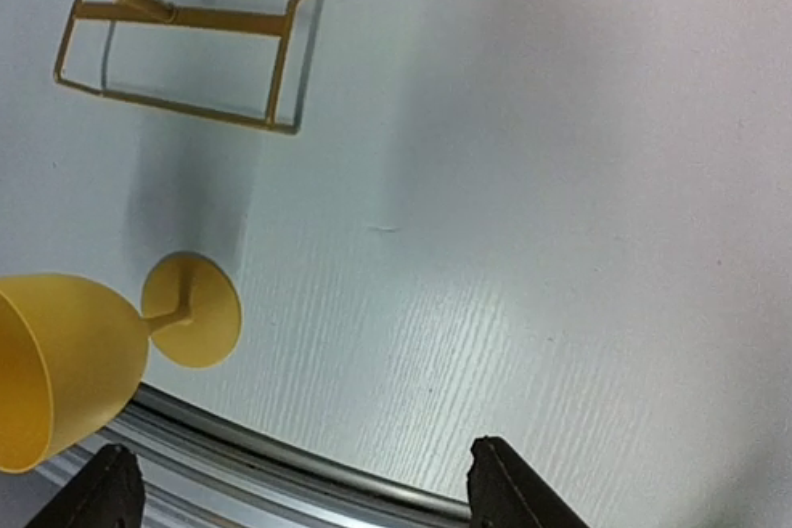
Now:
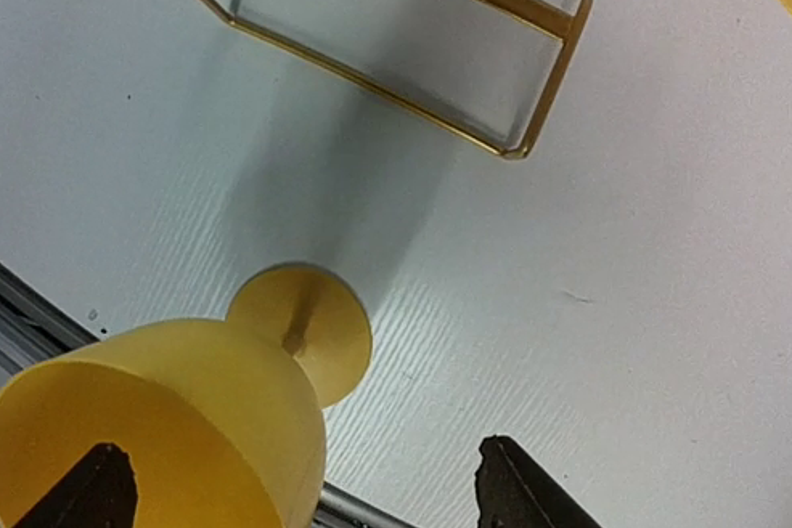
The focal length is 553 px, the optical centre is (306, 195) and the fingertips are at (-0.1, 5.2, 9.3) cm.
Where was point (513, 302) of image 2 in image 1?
[332, 244]
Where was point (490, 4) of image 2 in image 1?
[226, 30]
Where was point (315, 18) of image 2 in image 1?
[150, 75]
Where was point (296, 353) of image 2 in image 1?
[185, 320]
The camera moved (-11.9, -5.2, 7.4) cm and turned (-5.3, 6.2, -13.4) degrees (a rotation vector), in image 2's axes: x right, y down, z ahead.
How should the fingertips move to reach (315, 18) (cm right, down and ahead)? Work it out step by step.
Match in image 1: (150, 75)
Lens distortion: small
Without the rotation = (150, 75) rotated by (5.3, -6.2, 13.4) degrees = (119, -27)
Shift in x = 119 - 315 = -196 px
Pixels from centre = 119 - 306 = -187 px
Depth = (focal length · move right - pixels from centre · move ahead) / shift = (553 · (-11.9) - (-187) · 7.4) / (-196) = (-6580.7 - (-1383.8)) / (-196) = -5196.9 / (-196) = 26.5 cm
Right of the camera ≈ 0.4 cm
Down from the camera ≈ -8.8 cm
From the fingertips = (right, down, depth) - fingertips = (0.4, -8.8, 26.5) - (-0.1, 5.2, 9.3) = (0.5, -14.0, 17.2) cm
Would the fingertips close on that exact spot? no
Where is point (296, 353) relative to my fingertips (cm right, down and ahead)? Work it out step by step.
Match in image 1: (185, 320)
Lens distortion: small
Without the rotation = (185, 320) rotated by (5.3, -6.2, 13.4) degrees = (103, 232)
Shift in x = 103 - 296 = -193 px
Pixels from centre = 103 - 306 = -203 px
Depth = (focal length · move right - pixels from centre · move ahead) / shift = (553 · (-11.9) - (-203) · 7.4) / (-193) = (-6580.7 - (-1502.2)) / (-193) = -5078.5 / (-193) = 26.3 cm
Right of the camera ≈ -0.5 cm
Down from the camera ≈ 7.8 cm
From the fingertips = (right, down, depth) - fingertips = (-0.5, 7.8, 26.3) - (-0.1, 5.2, 9.3) = (-0.4, 2.6, 17.0) cm
Would the fingertips close on that exact spot? no
